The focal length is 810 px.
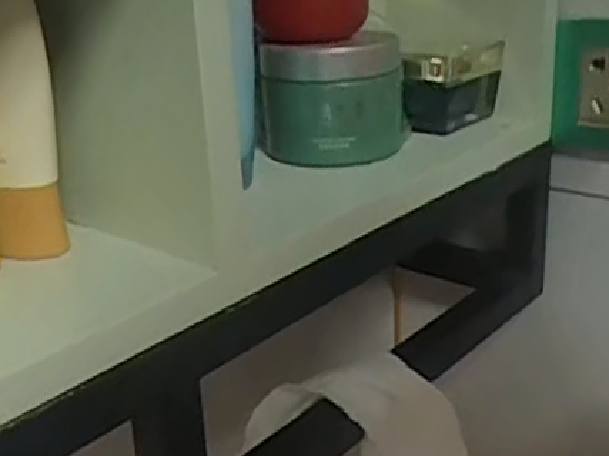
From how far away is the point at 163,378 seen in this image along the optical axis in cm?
28.6

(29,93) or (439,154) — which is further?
(439,154)

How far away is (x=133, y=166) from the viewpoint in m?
0.305

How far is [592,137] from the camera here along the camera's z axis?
46.4 cm

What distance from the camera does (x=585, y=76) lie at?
0.473 m

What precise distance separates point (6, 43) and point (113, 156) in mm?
56

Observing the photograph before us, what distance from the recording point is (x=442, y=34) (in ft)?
1.648

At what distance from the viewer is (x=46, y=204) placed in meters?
0.304

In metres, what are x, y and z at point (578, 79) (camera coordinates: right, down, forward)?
(0.164, -0.089, 0.484)

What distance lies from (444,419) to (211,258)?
15.8 centimetres

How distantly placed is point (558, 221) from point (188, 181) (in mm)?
291

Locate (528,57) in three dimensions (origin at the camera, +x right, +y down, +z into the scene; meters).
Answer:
(0.127, -0.097, 0.458)

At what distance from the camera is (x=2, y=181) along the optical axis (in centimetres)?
29.8

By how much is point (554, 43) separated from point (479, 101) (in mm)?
53

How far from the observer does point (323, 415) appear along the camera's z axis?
1.187 ft

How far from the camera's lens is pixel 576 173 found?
1.569 feet

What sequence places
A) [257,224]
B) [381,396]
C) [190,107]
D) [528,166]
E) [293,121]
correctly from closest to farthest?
[190,107]
[257,224]
[381,396]
[293,121]
[528,166]

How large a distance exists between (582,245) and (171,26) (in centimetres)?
32.4

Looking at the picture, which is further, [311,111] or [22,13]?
[311,111]

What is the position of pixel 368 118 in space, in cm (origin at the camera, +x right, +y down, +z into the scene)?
(3.2, -5.5, 40.7)

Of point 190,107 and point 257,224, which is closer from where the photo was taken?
point 190,107

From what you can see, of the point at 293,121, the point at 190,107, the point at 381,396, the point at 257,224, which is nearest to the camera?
the point at 190,107
